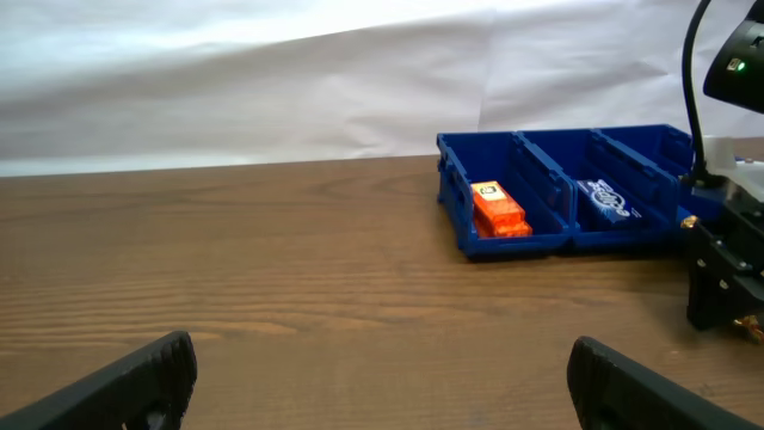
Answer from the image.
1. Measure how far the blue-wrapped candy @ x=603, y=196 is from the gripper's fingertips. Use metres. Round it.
The distance separating the blue-wrapped candy @ x=603, y=196 from the fingertips is 0.39 m.
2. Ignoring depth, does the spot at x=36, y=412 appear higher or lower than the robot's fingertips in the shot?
The spot at x=36, y=412 is lower in the shot.
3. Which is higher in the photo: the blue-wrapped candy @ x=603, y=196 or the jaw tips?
The blue-wrapped candy @ x=603, y=196 is higher in the photo.
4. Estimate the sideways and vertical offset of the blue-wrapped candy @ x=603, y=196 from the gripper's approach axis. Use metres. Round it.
The sideways and vertical offset from the gripper's axis to the blue-wrapped candy @ x=603, y=196 is 0.22 m right and 0.09 m down.
